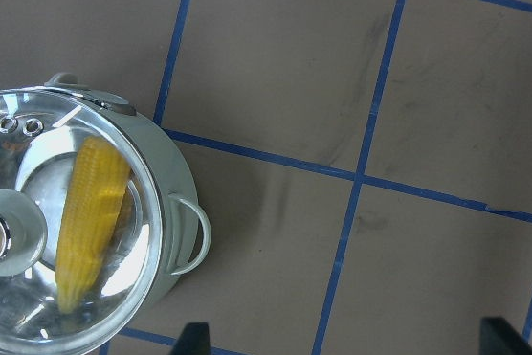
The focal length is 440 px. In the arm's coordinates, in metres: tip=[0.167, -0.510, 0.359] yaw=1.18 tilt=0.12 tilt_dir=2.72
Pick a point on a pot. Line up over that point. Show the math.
Pot: pixel (50, 122)
Spot straight below the gripper: (319, 222)
Error right in the image ≈ -0.245 m
Error up in the image ≈ 0.108 m
Image right, in the arm's axes = (cos(yaw), sin(yaw)) = (cos(1.18), sin(1.18)) = (0.381, 0.925)
Image up, in the arm's axes = (-sin(yaw), cos(yaw)) = (-0.925, 0.381)
Move = error right · image right + error up · image up = -0.245 · (0.381, 0.925) + 0.108 · (-0.925, 0.381) = (-0.193, -0.185) m
Goal = tip + move = (0.167, -0.510) + (-0.193, -0.185) = (-0.026, -0.695) m
Distance to move = √((-0.193)² + (-0.185)²) = 0.267 m
Lined up to begin with (within 0.02 m)? 0.267 ≥ 0.02, so no
